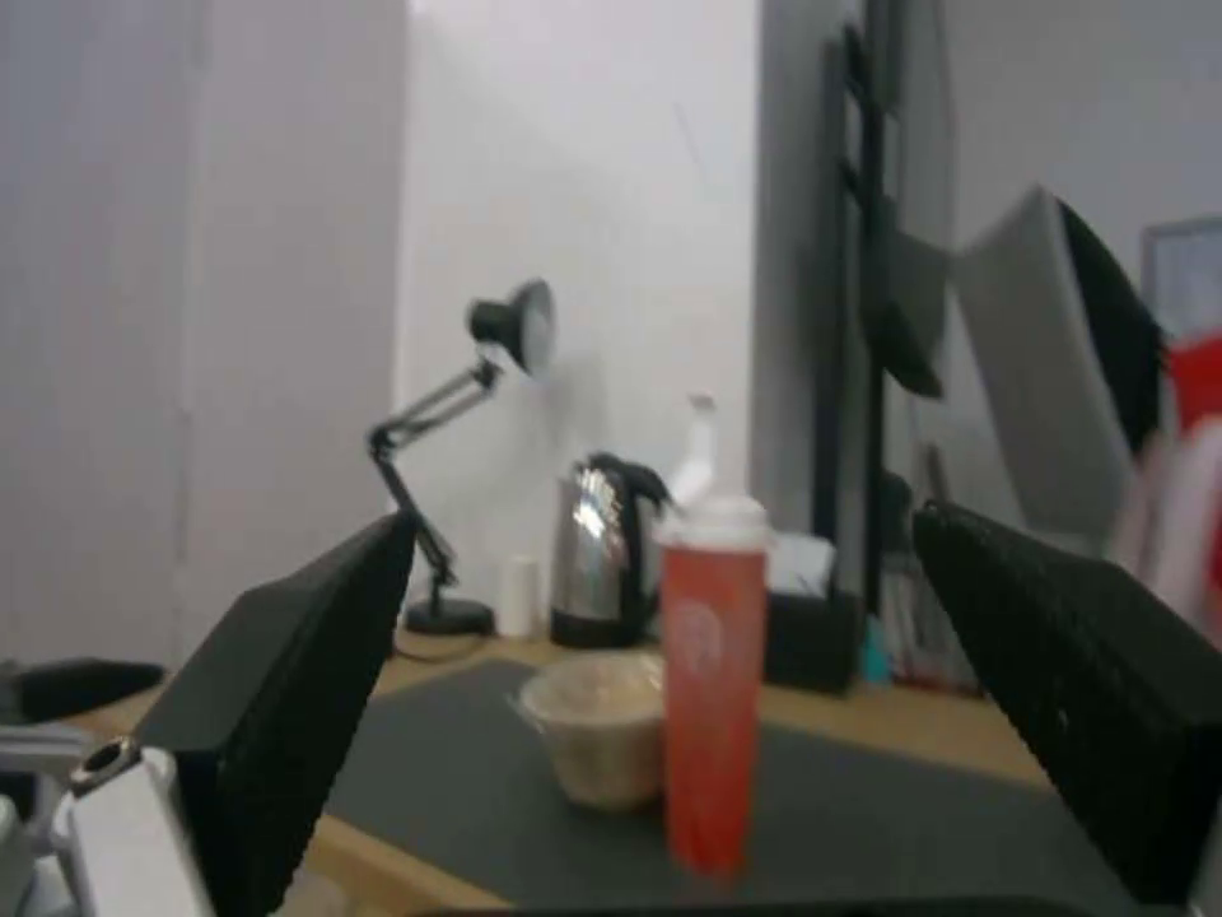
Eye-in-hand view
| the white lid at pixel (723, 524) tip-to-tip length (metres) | 0.070 |
